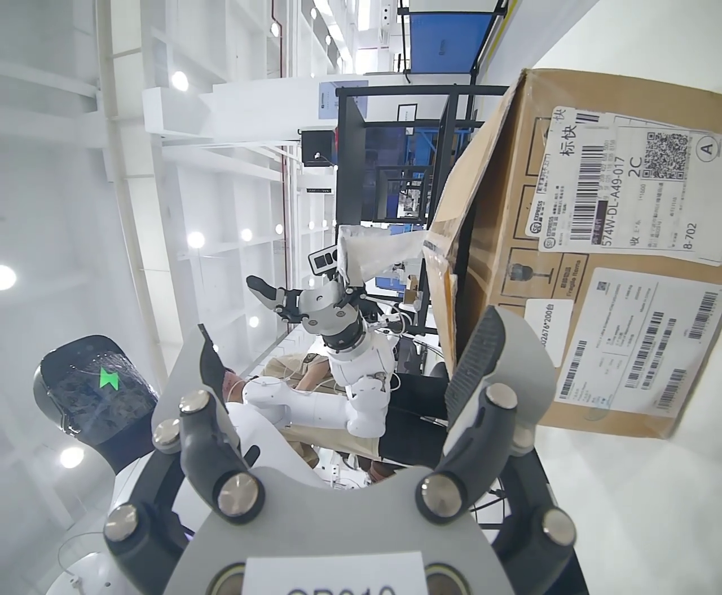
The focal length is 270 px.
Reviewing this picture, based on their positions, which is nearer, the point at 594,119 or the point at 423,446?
the point at 594,119

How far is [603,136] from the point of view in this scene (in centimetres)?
14.8

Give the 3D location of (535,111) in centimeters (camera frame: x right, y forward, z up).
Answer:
(11.1, 15.4, 11.3)

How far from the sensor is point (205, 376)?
0.304ft

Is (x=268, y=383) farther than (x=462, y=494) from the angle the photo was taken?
Yes

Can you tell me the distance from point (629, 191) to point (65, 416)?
78.9cm

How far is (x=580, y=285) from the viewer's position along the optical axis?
0.175 m

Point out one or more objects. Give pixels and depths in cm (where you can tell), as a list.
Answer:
- whitish translucent film (377, 248)
- brown cardboard box (491, 198): 20.2 cm

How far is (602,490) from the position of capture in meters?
0.250

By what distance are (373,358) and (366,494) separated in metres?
0.372

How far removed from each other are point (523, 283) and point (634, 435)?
5.97 inches

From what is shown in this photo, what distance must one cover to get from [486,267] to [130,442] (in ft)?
2.097

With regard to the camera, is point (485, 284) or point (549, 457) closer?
point (485, 284)

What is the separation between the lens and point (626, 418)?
0.624ft

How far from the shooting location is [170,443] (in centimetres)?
7.5

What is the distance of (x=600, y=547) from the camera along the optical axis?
234mm

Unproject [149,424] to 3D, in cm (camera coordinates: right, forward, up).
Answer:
(-38.7, 51.3, -24.1)

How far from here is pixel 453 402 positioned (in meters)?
0.090
